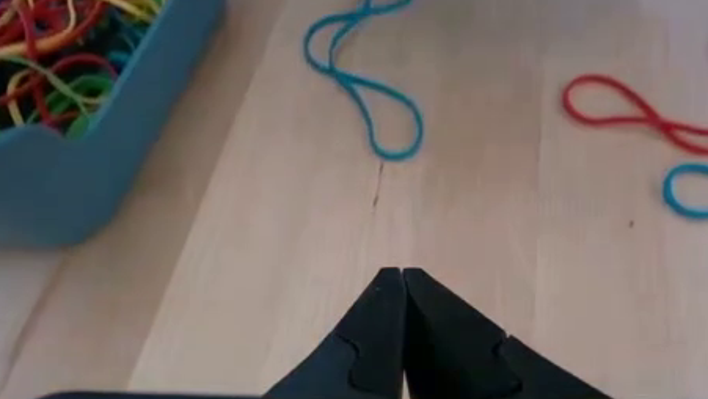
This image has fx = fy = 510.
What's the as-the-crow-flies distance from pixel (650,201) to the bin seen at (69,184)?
around 224 millimeters
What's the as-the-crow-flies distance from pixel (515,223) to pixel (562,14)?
around 130 millimeters
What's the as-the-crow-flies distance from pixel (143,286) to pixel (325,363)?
around 157 millimeters
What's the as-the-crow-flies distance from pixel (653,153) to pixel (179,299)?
around 207 millimeters
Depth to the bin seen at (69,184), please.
around 178 millimeters
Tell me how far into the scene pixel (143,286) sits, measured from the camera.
around 199 millimeters
